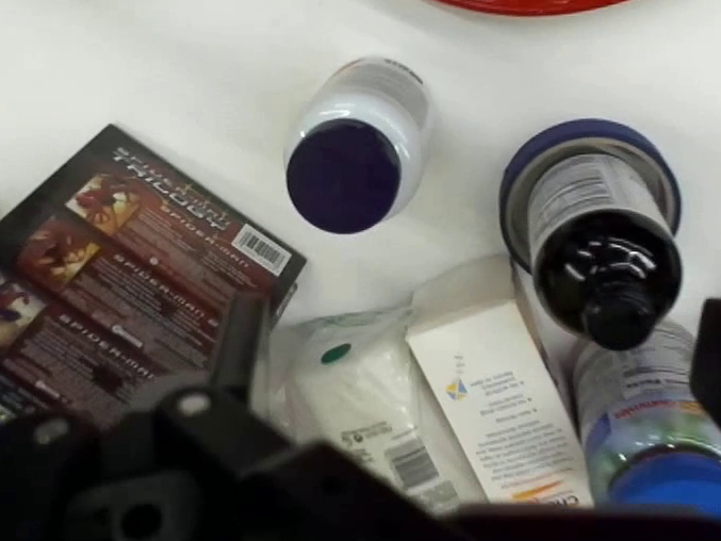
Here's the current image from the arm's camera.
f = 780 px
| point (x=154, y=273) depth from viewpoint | 0.42m |
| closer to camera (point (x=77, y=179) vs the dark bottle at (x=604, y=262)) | the dark bottle at (x=604, y=262) |
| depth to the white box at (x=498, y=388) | 0.44m |
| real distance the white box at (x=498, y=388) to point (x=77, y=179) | 0.26m |
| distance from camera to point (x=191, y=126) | 0.46m |
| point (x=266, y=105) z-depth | 0.45m |
